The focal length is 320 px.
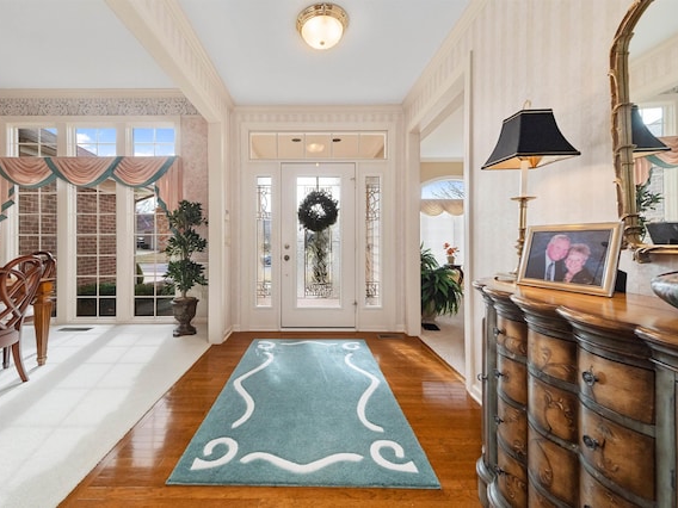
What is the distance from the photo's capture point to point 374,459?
168 centimetres

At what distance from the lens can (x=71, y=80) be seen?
3699 millimetres

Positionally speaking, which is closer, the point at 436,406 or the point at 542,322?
the point at 542,322

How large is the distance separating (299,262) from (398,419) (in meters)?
2.40

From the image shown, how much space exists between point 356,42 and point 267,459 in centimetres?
318

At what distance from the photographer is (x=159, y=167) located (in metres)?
4.03

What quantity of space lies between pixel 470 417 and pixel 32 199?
221 inches

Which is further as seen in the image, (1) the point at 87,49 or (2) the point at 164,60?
(1) the point at 87,49

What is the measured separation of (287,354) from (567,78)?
9.67 feet

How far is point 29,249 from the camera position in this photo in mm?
4083

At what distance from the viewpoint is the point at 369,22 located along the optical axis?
8.44 feet

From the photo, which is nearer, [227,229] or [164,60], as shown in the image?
[164,60]

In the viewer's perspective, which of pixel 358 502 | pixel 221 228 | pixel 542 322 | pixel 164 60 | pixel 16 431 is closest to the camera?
pixel 542 322

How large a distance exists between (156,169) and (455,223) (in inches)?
239

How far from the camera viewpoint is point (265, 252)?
4.08m

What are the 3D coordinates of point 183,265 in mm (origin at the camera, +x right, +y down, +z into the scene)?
(-1857, 136, 3741)

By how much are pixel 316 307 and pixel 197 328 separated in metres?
1.56

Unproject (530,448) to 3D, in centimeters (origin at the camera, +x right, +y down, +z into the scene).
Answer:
(63, 65, 109)

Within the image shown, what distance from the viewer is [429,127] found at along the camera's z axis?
4.52 metres

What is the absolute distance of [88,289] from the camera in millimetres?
4193

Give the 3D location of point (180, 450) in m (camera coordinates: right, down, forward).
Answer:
(-0.87, 1.08, 1.73)

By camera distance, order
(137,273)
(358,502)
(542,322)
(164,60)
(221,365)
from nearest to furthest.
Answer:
1. (542,322)
2. (358,502)
3. (164,60)
4. (221,365)
5. (137,273)

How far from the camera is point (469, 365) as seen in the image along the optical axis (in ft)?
8.19
